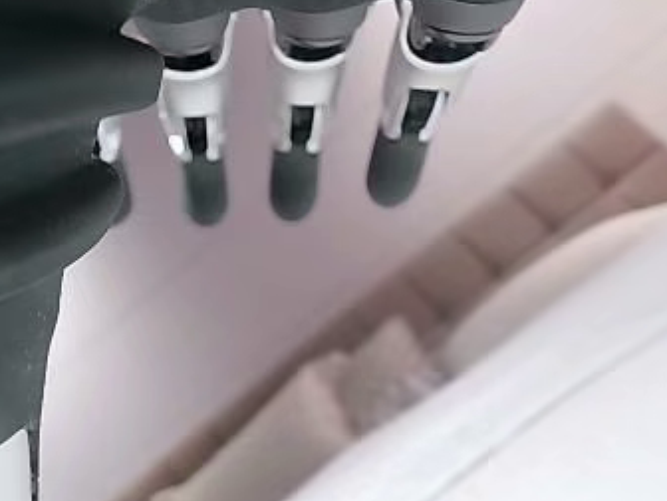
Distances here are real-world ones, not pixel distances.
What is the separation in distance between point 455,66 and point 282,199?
63mm

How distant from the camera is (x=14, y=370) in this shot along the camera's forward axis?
5.9 centimetres

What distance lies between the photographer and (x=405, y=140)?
0.183m

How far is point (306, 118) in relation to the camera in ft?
0.549

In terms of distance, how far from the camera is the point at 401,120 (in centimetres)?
17.8

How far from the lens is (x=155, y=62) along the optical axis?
63mm

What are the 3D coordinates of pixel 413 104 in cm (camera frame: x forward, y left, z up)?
(17.3, -1.9, 3.5)

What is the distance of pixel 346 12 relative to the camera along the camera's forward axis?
0.132m

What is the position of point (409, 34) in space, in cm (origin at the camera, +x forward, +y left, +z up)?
(15.5, -1.5, 4.6)

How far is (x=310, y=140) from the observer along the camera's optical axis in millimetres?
172

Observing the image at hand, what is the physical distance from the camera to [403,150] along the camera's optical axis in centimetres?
18.7

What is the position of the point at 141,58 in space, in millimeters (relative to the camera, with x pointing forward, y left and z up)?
(60, 18, 18)

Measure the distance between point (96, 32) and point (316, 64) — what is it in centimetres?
10.6

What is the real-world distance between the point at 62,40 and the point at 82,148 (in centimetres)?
1.1

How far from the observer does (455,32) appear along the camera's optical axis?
144 millimetres
